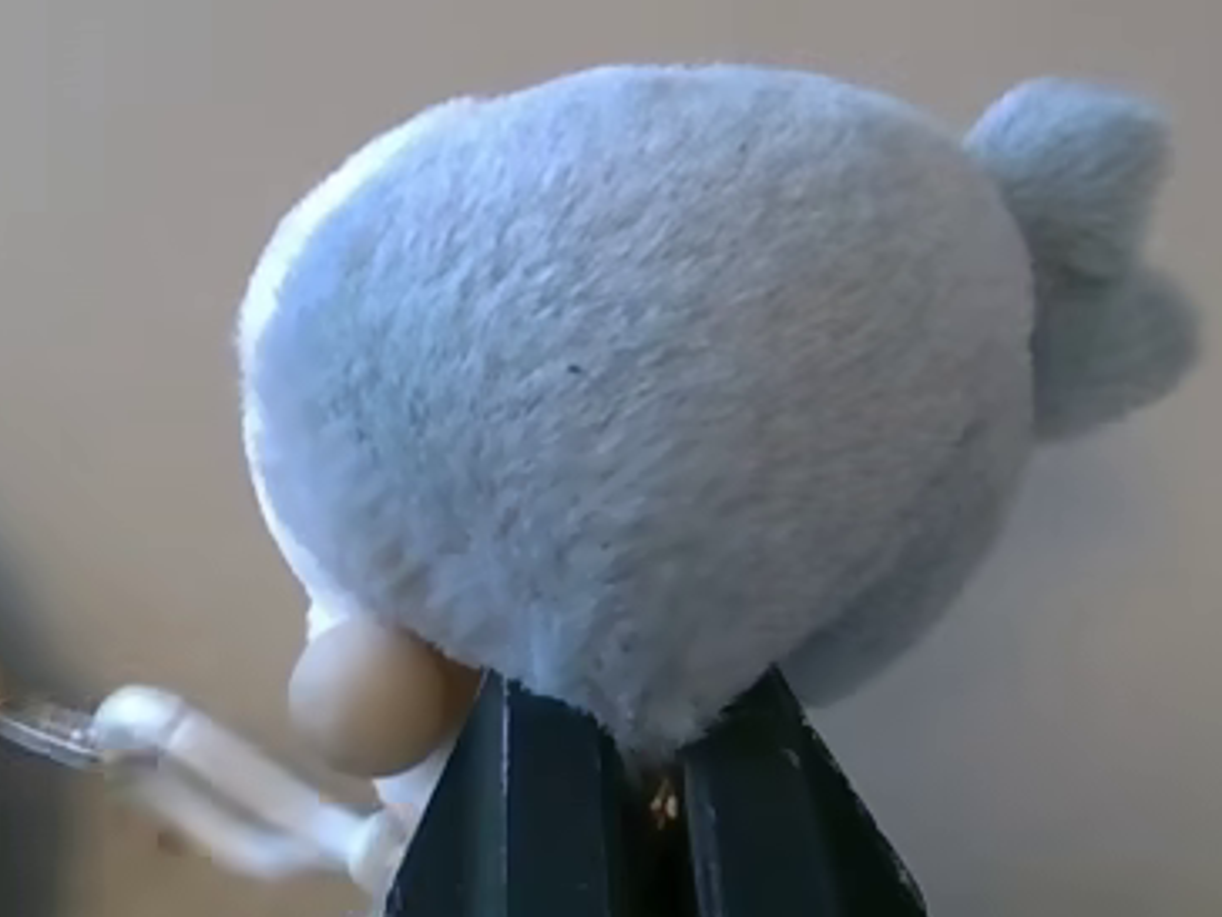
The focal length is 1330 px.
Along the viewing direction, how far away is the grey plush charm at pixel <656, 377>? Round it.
10 centimetres
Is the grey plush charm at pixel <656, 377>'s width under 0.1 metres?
yes
